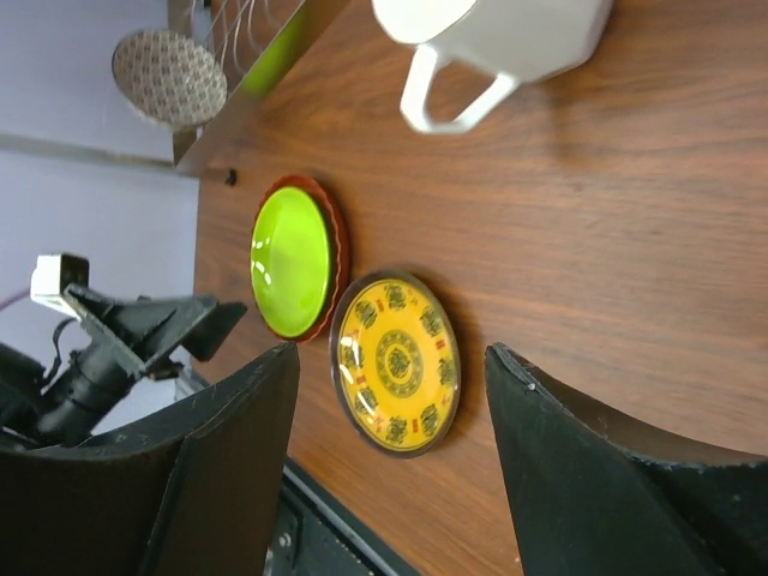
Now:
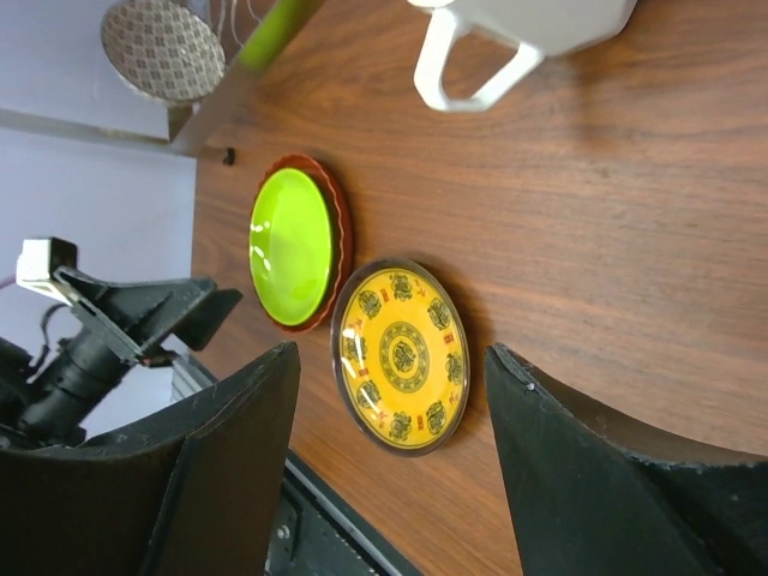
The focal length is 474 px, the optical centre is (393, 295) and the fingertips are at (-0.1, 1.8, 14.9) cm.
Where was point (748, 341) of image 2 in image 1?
[708, 336]
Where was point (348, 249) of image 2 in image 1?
[345, 262]
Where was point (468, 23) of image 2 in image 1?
[449, 55]
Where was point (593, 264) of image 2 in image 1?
[570, 270]
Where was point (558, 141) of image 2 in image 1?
[536, 158]
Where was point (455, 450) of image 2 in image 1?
[448, 451]
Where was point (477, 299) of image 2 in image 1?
[465, 306]
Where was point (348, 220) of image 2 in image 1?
[345, 235]
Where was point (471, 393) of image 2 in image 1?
[462, 395]
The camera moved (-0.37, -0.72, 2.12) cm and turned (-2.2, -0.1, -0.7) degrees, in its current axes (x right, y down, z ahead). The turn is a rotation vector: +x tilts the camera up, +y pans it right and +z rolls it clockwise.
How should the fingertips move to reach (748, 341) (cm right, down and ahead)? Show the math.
Same point in image 1: (708, 336)
Lens distortion: small
With the camera's turn undone = (708, 336) rotated by (2.2, 0.1, 0.7) degrees = (708, 322)
Shift in x = 708 - 748 = -40 px
Pixels from centre = 708 - 393 = 315 px
Depth = (focal length × move right - pixels from centre × move ahead) / shift = (474 × (-0.37) - 315 × 2.12) / (-40) = (-175.38 - 667.8) / (-40) = -843.18 / (-40) = 21.1 cm
Right of the camera ≈ 16.1 cm
Down from the camera ≈ 2.1 cm
From the fingertips = (right, down, depth) - fingertips = (16.1, 2.1, 21.1) - (-0.1, 1.8, 14.9) = (16.2, 0.3, 6.2) cm
Is that point where the fingertips would close? no
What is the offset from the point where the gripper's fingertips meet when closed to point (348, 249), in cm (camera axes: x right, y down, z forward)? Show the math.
Same point in image 1: (345, 262)
Lens distortion: small
With the camera's turn undone = (345, 262) rotated by (2.2, 0.1, 0.7) degrees = (346, 243)
Shift in y = 243 - 249 = -6 px, too small to triangulate
Estimated depth ≈ 40.3 cm
Right of the camera = (x - centre x) × depth / focal length = (348 - 393) × 40.3 / 474 = -3.8 cm
Down from the camera = (y - centre y) × depth / focal length = (249 - 295) × 40.3 / 474 = -3.9 cm
From the fingertips = (right, down, depth) - fingertips = (-3.8, -3.9, 40.3) - (-0.1, 1.8, 14.9) = (-3.7, -5.7, 25.4) cm
Is that point where the fingertips would close? no
